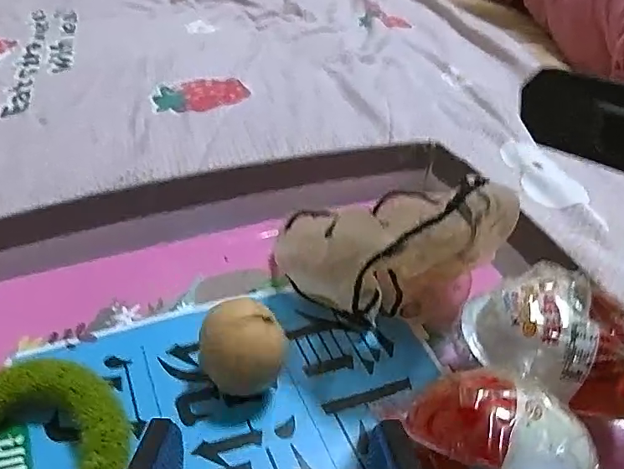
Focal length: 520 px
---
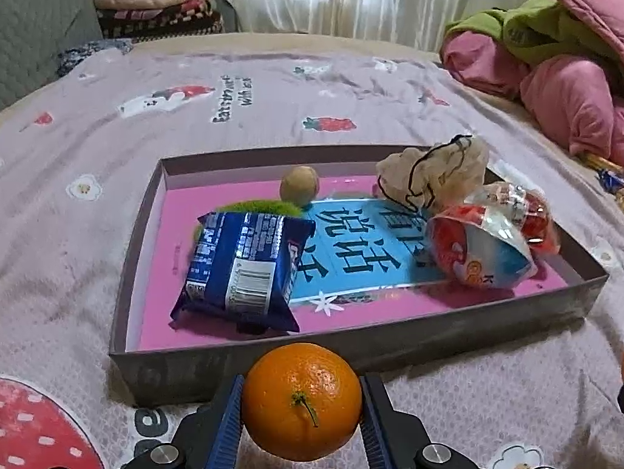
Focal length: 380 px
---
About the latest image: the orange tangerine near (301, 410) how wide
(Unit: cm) about 3.6 cm
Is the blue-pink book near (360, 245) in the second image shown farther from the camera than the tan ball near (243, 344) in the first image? yep
